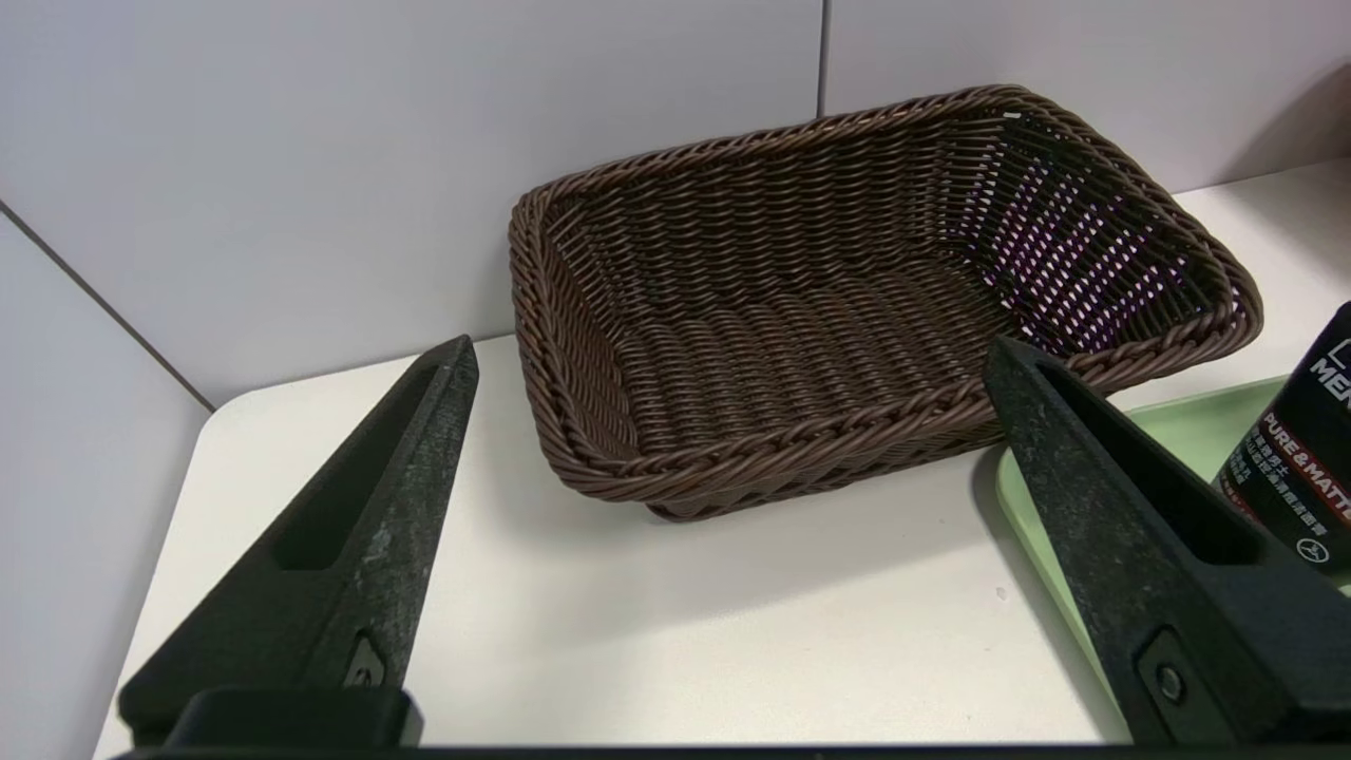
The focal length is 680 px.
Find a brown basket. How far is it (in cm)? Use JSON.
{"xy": [776, 278], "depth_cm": 41.6}
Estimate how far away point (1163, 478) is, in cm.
8.4
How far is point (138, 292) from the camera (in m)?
0.37
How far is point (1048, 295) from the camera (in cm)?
36.9
